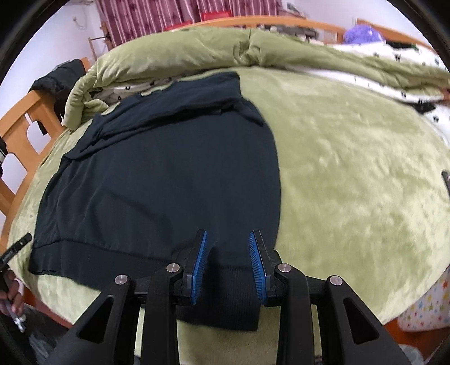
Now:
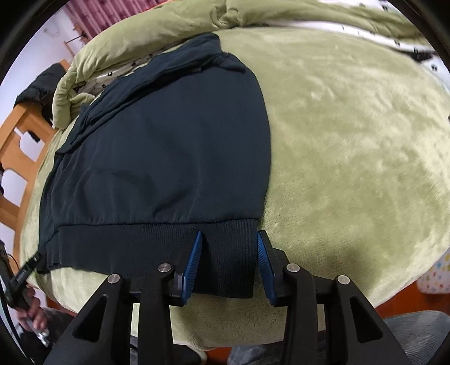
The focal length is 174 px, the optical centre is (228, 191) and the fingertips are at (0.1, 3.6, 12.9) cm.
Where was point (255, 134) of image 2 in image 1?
[268, 196]
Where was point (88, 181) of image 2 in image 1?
[100, 203]
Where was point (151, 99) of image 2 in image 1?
[169, 131]
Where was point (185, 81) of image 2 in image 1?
[205, 120]
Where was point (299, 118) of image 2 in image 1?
[306, 184]
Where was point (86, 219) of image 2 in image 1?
[97, 242]
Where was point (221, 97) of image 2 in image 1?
[240, 150]
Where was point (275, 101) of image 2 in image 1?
[288, 164]
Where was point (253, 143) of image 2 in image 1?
[266, 204]
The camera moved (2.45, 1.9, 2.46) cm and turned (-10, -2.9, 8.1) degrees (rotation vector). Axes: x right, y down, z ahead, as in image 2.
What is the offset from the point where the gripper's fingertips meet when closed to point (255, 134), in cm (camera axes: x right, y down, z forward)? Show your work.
Match in image 1: (268, 196)
Lens distortion: too large to triangulate
Estimated depth: about 15.1 cm
Right of the camera: about 2.4 cm
Down from the camera: about -5.2 cm
From the fingertips = (right, down, depth) - fingertips = (2.4, -5.2, 15.1) - (0.1, 3.6, 12.9) = (2.3, -8.8, 2.2) cm
Between the fingers? no
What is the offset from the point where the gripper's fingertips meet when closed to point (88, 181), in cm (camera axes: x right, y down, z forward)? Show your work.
Match in image 1: (100, 203)
Lens distortion: too large to triangulate
Estimated depth: about 17.9 cm
Right of the camera: about -19.1 cm
Down from the camera: about -1.4 cm
From the fingertips = (right, down, depth) - fingertips = (-19.1, -1.4, 17.9) - (0.1, 3.6, 12.9) = (-19.2, -5.0, 5.0) cm
Between the fingers? no
